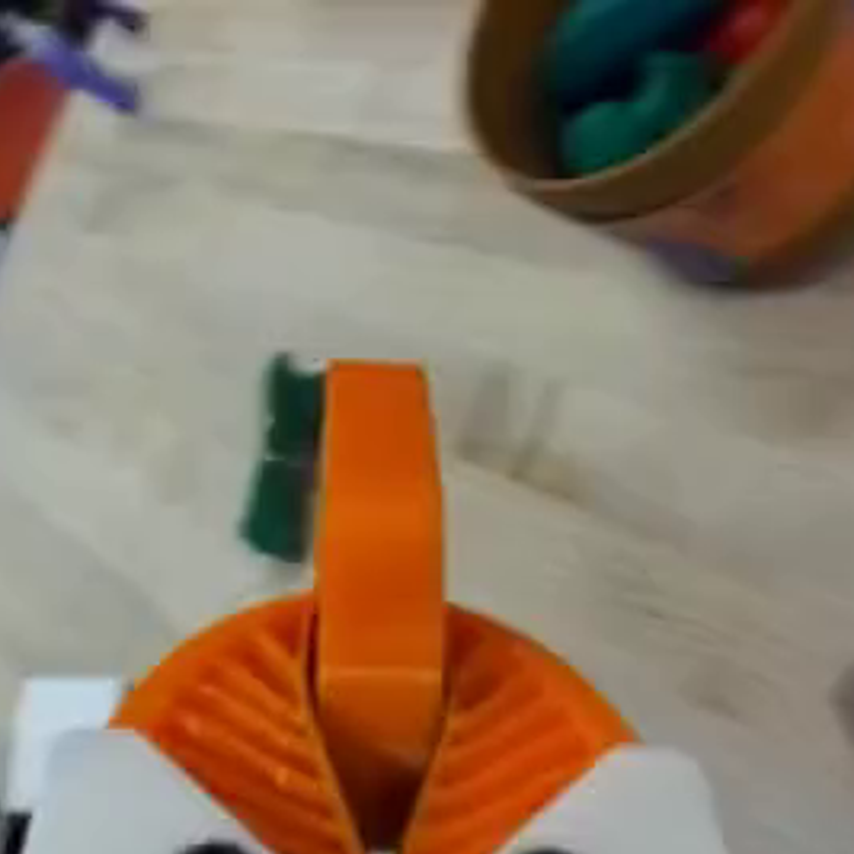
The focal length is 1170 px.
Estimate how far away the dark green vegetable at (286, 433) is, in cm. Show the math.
Physical span ≈ 9.1 cm
Edge pixels: (273, 553), (294, 363)
Apparent span = √((294 − 273)² + (553 − 363)²) = 191 px
Depth = focal length × physical span / apparent span = 1170 × 9.1 / 191 = 55.7 cm
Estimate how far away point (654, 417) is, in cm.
44.6
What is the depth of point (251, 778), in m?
0.139
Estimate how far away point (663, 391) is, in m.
0.446
